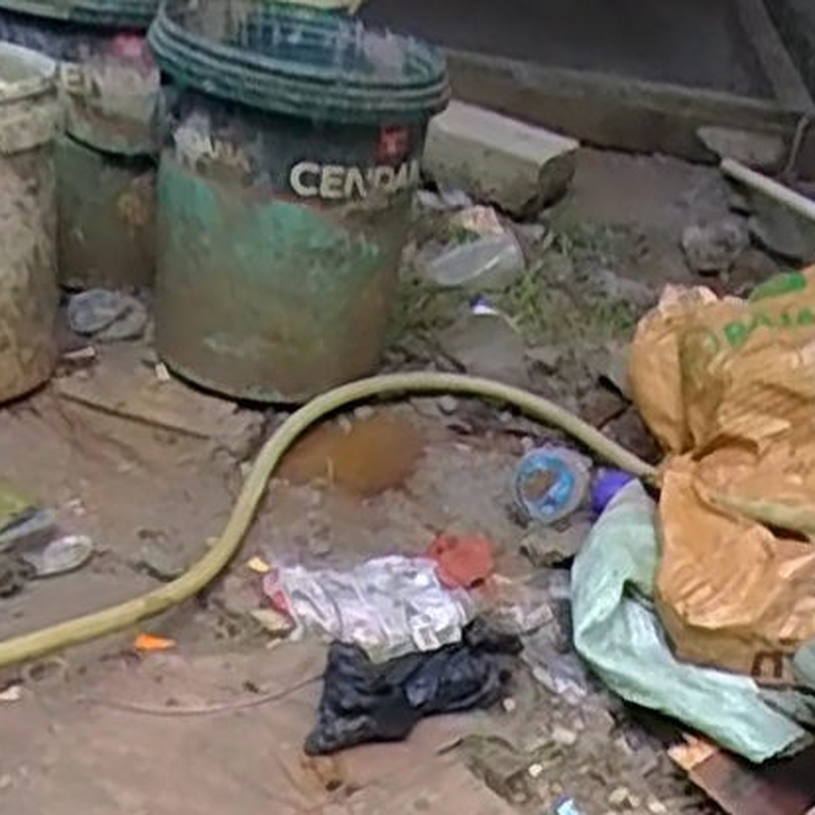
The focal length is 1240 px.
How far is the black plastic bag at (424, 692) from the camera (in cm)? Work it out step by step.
Edge pixels: (319, 701), (514, 665)
True size ≈ 16.4 cm
Apparent size = √((514 − 319)² + (701 − 665)²) = 198 px
Distance = focal length × true size / apparent size = 1240 × 16.4 / 198 = 102.7 cm
